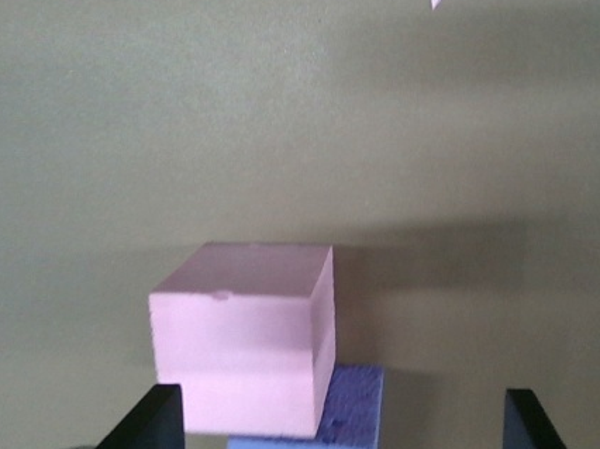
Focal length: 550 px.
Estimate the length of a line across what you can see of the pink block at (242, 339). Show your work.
Real size ≈ 8.0 cm
Edges: (242, 245), (242, 434)
Apparent size = 434 - 245 = 189 px
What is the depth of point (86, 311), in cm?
27.2
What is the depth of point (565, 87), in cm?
23.0
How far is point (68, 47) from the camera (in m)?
0.238
